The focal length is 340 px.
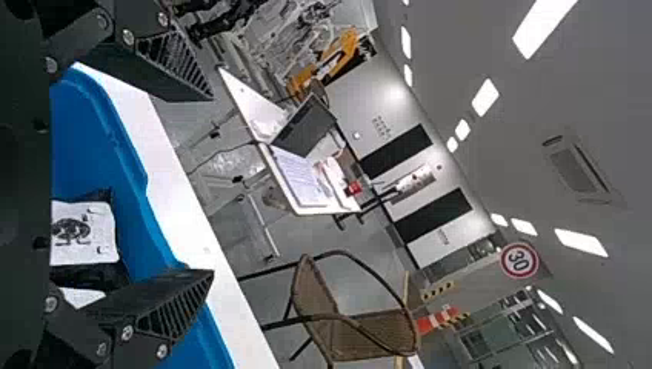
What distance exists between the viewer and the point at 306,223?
356.6cm

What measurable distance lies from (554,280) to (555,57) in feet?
18.187

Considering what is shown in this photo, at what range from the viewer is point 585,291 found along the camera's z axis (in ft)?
17.940

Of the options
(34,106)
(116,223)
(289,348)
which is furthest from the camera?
(289,348)

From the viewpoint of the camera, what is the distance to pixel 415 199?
8.907m

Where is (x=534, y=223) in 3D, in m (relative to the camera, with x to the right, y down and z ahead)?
(3.662, 0.737, 5.983)

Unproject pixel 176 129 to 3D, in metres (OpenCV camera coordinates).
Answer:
(-0.982, -0.336, 2.104)

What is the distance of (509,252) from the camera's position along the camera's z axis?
426.3 cm

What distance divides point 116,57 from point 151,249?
211 mm

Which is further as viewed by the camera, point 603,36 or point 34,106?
point 603,36

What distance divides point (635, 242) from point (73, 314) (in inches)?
181.55

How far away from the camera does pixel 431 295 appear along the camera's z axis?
7.512 meters

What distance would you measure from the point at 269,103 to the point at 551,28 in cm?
247.3

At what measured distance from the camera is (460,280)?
738.0cm

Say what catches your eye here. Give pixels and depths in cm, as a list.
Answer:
- packet [85, 234]: 25.0 cm

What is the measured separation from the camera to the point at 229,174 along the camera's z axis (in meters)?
2.548

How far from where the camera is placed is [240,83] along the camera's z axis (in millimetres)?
1295

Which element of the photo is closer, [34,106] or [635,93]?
[34,106]
